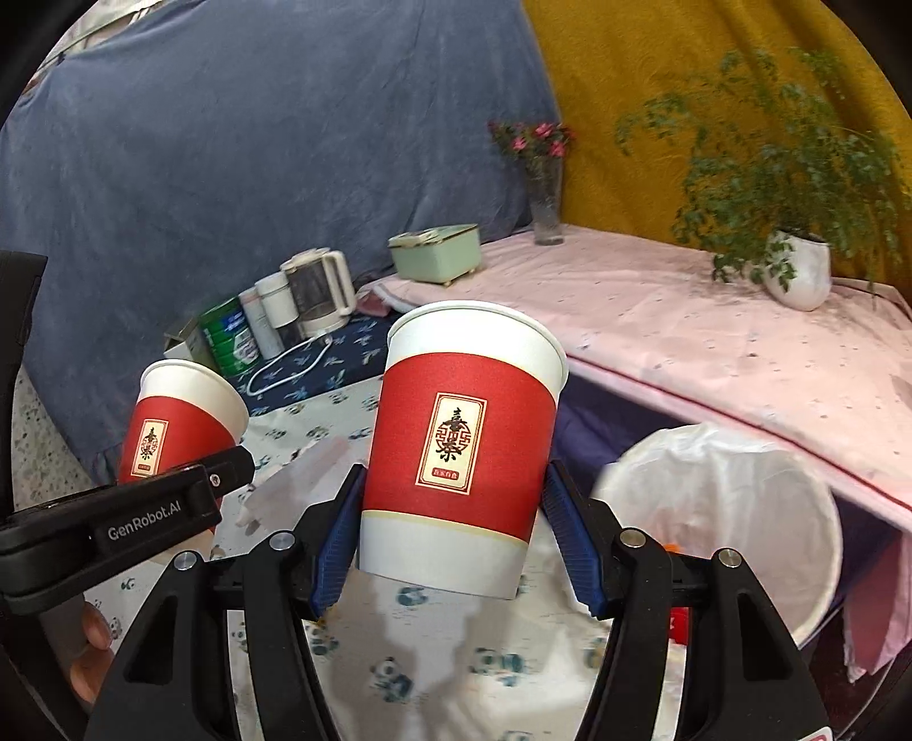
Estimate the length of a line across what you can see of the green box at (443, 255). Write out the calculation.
Actual size ≈ 21.1 cm
Opposite edges: (394, 264), (480, 250)
Size in pixels = √((480 − 394)² + (264 − 250)²) = 87 px
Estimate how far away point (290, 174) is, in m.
0.74
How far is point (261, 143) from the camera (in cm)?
64.9
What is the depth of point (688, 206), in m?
0.50
